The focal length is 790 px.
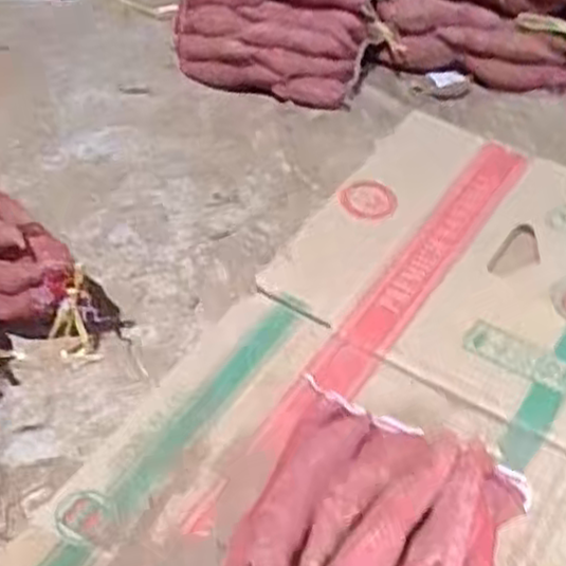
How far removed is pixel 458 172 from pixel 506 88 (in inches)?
28.21

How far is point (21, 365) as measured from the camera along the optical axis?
1.023 meters

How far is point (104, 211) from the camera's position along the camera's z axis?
1.288m

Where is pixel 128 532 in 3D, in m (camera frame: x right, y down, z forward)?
(-0.102, 0.165, 0.504)

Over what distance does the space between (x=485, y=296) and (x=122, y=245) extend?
663 mm

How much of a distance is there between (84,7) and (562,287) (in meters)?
1.275

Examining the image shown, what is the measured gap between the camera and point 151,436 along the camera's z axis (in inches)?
22.13

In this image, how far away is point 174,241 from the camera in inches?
48.24

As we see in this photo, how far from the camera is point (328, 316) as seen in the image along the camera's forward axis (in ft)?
2.143

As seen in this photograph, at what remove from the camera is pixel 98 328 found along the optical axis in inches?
41.23

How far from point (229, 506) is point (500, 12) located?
1.175 m

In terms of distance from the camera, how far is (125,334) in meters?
1.072

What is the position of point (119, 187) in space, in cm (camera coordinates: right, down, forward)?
(-25.3, -13.9, 126.9)

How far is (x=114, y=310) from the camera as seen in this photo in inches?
42.44

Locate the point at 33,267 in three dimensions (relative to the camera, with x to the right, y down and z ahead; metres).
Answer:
(-0.302, -0.015, 0.976)

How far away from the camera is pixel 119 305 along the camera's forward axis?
1098mm

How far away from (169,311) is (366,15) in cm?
67.4

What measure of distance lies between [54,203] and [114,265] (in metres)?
0.214
